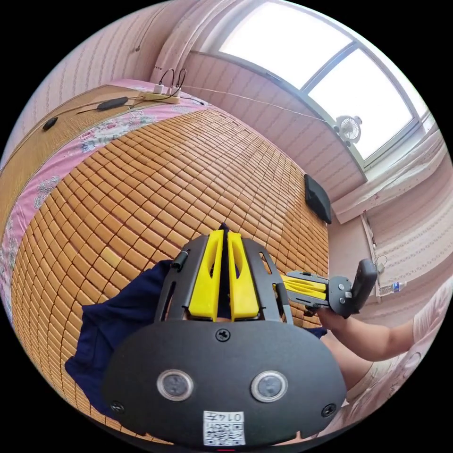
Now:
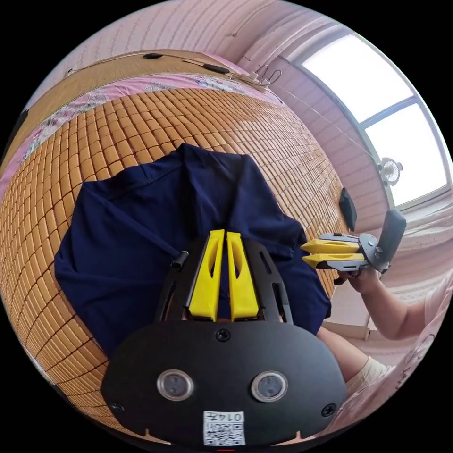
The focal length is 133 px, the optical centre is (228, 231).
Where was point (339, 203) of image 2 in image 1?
[305, 200]
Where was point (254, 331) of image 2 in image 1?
on the gripper
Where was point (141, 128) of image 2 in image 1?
[49, 292]
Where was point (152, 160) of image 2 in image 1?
[77, 332]
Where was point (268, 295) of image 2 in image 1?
on the gripper
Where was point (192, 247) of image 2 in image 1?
on the gripper
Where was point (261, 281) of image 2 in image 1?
on the gripper
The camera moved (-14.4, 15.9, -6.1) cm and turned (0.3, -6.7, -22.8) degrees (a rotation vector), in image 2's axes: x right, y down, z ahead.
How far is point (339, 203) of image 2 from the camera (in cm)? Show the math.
Match in image 1: (305, 200)
Lens distortion: too large to triangulate
Depth ≈ 49.6 cm
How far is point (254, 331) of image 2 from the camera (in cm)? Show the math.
Match in image 1: it moves with the camera, so can't triangulate
Depth ≈ 4.6 cm
